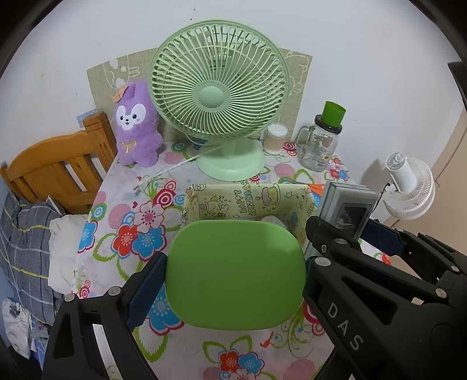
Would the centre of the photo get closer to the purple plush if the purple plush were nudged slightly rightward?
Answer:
yes
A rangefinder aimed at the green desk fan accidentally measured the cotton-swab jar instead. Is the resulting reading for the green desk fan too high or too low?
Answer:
too high
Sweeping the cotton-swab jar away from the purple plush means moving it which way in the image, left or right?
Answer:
right
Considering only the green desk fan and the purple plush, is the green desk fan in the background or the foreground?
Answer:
the foreground
